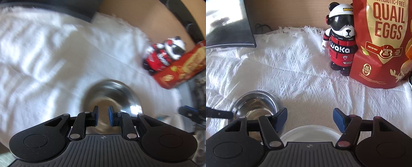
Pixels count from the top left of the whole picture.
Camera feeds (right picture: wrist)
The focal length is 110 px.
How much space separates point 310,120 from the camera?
0.318 m

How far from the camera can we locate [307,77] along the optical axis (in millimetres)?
408

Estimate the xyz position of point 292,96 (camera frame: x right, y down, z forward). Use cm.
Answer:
(-5.3, 4.3, 37.1)

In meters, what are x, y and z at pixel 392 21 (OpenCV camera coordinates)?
(0.184, -0.136, 0.180)

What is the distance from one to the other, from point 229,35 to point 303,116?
50.1cm

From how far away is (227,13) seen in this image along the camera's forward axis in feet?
1.103

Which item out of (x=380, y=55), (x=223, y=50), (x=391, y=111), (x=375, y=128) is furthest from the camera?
(x=223, y=50)

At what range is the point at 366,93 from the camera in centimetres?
34.6

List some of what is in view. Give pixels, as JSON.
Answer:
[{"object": "smooth white plate", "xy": [311, 133]}]

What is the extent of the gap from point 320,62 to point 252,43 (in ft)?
0.941

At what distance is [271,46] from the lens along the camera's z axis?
1.529 ft

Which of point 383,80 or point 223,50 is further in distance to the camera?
point 223,50

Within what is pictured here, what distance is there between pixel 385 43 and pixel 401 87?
22.5 centimetres

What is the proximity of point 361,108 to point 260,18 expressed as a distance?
576 millimetres

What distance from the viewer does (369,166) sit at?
36mm

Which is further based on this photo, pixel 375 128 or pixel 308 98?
pixel 308 98

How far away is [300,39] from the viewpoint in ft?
1.432

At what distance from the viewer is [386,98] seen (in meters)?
0.321
